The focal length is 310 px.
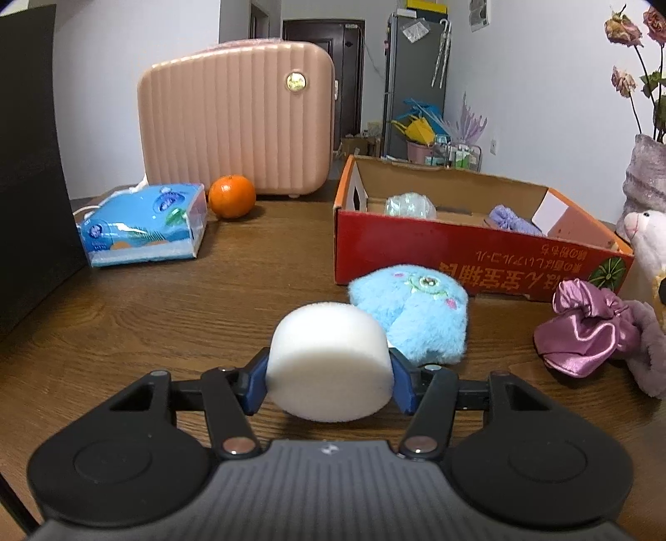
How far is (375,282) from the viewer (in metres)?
0.221

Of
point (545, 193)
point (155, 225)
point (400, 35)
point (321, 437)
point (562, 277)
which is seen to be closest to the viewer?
point (321, 437)

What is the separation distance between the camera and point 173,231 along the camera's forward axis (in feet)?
0.921

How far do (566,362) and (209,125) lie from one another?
1.617ft

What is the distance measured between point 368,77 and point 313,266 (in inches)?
181.26

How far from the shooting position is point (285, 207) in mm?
433

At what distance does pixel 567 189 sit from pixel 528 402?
1.294m

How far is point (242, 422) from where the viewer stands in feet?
0.230

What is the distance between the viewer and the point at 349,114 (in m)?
4.173

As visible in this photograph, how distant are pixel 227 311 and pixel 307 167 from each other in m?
0.263

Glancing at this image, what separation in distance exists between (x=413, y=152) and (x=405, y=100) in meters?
0.475

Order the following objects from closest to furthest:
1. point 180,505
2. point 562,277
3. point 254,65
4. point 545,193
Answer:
point 180,505 → point 562,277 → point 254,65 → point 545,193

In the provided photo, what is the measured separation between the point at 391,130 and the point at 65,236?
115.00 inches

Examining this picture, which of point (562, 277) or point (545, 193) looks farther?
point (545, 193)

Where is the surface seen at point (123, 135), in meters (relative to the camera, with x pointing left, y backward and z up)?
(2.029, -2.304, 1.397)

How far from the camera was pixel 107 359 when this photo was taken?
185 mm

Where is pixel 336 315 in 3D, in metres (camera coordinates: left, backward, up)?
(-0.002, -0.131, -0.015)

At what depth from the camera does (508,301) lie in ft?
0.852

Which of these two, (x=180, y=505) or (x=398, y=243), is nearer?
(x=180, y=505)

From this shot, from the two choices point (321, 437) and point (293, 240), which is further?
point (293, 240)

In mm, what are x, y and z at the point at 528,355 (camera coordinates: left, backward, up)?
(-155, -204, -60)

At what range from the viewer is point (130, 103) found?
2.130 metres

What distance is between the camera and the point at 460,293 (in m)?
0.207
